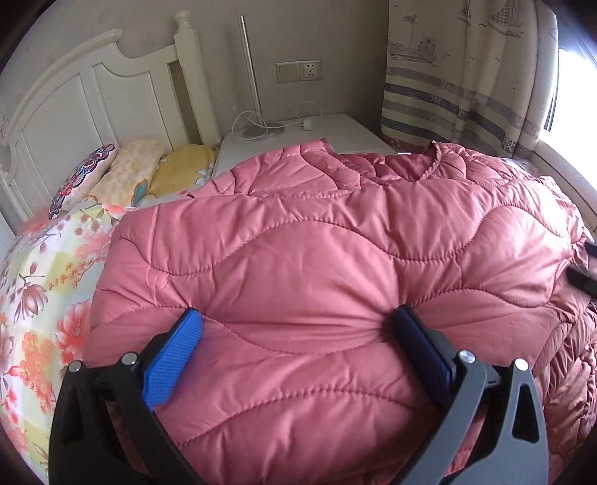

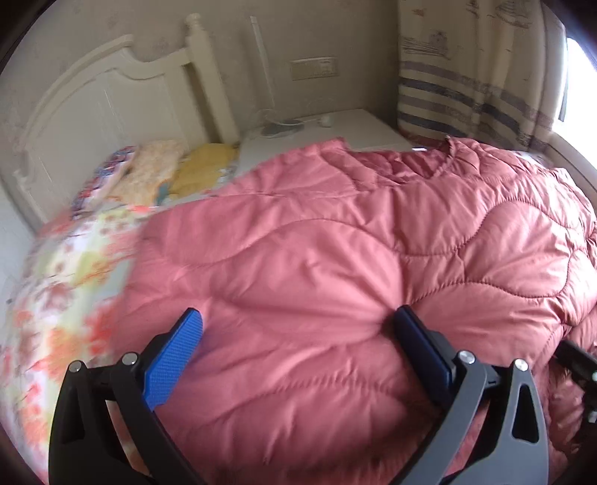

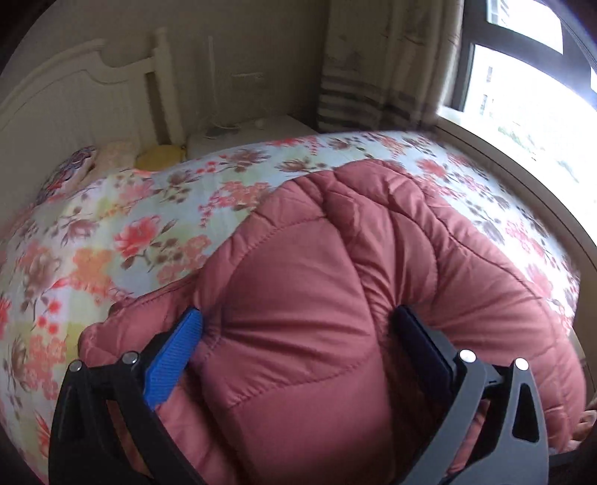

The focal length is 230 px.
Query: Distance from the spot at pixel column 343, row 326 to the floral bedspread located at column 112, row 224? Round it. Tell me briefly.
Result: Estimated: 0.33 metres.
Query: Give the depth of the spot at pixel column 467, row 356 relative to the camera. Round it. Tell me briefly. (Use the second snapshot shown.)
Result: I'd say 0.06 metres.
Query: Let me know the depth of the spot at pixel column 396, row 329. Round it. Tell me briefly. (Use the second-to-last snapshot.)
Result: Around 0.10 metres.
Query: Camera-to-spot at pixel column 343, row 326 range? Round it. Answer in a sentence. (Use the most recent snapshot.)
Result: The spot at pixel column 343, row 326 sits about 0.10 metres away.
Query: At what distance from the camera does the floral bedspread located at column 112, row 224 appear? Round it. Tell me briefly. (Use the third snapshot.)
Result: The depth is 0.25 metres.
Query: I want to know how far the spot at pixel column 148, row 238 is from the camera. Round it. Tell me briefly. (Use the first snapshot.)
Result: I'd say 0.13 metres.
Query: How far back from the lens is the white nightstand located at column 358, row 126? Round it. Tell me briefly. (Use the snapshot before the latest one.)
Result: Around 0.72 metres.
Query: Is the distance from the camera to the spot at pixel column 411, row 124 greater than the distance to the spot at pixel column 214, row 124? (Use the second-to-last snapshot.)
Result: no
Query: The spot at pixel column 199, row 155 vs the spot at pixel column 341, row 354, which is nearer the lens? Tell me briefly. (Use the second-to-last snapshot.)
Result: The spot at pixel column 341, row 354 is nearer.
